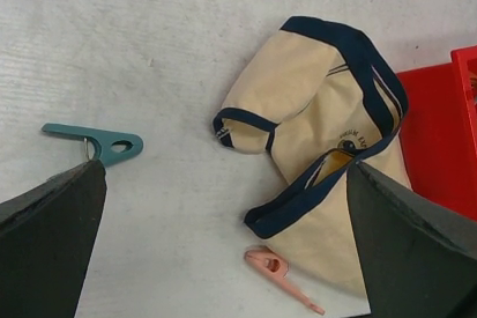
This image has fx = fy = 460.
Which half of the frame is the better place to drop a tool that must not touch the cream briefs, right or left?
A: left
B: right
A
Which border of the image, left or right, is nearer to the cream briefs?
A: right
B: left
A
